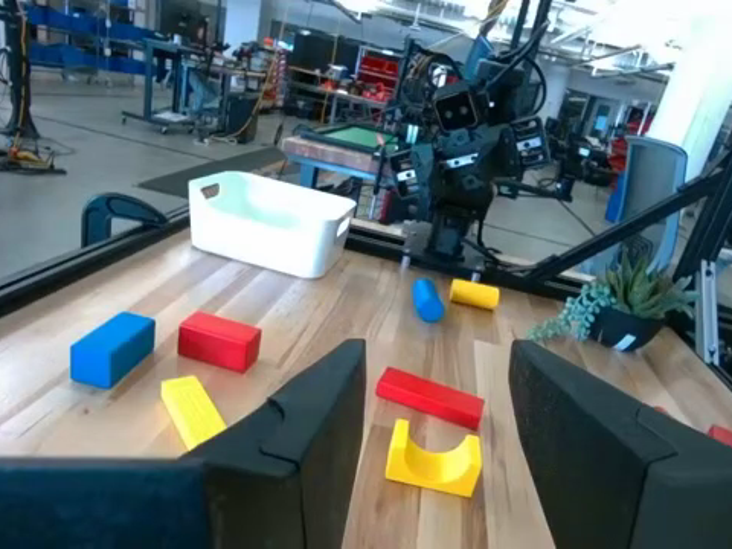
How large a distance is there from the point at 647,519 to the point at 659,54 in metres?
4.550

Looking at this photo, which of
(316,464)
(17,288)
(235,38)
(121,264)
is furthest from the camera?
(235,38)

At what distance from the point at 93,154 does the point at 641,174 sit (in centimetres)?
407.5

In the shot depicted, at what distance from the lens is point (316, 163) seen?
1.831 metres

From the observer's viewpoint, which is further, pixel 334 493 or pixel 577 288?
pixel 577 288

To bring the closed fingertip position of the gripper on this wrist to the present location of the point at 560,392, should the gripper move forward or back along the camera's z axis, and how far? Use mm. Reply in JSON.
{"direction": "back", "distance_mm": 28}

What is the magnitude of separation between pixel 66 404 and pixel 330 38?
14.292 feet

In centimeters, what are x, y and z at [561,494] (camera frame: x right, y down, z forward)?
(3.3, 3.7, 8.0)

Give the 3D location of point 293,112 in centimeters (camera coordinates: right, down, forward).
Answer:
(-63.7, -145.5, 448.8)

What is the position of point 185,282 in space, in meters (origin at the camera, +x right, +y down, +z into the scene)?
(-0.197, 0.009, 0.558)

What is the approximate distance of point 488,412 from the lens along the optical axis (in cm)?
43.2

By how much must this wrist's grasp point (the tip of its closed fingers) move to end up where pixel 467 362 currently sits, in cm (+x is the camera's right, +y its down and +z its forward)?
(8.9, 7.2, 40.3)

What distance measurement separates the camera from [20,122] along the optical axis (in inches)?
150.49

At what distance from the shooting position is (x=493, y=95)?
0.605 metres

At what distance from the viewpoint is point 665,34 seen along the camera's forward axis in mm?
3568

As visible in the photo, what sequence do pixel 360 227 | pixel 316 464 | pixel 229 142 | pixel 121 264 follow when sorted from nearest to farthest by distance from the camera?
pixel 316 464, pixel 121 264, pixel 360 227, pixel 229 142

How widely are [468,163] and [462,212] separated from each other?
14.5cm

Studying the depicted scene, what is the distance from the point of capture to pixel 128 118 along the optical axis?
5321mm

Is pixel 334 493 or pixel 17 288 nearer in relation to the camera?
pixel 334 493

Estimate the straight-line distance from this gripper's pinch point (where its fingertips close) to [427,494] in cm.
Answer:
25.8

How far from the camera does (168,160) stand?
4.465 metres

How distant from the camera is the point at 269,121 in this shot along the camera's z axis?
4577 mm

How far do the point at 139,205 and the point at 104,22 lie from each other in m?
4.298

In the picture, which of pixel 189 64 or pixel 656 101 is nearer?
pixel 656 101

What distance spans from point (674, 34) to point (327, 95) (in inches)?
109.02

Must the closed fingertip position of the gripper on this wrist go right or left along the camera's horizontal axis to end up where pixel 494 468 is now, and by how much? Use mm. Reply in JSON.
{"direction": "right", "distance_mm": 80}

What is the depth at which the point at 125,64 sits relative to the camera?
177.00 inches
